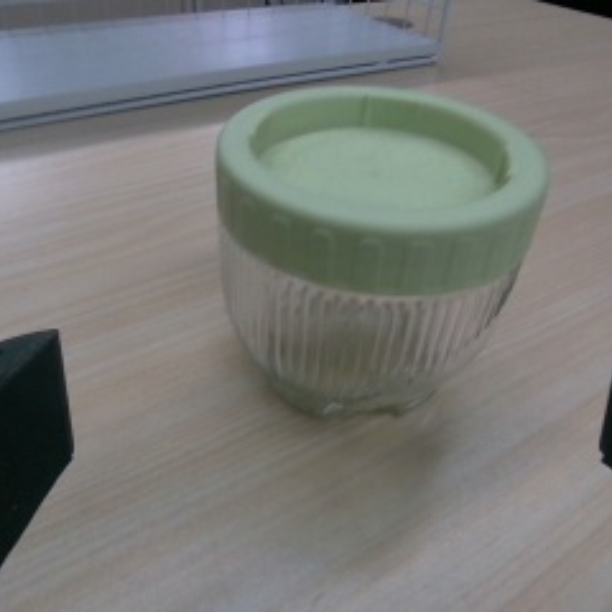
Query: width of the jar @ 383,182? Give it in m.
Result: 0.069m.
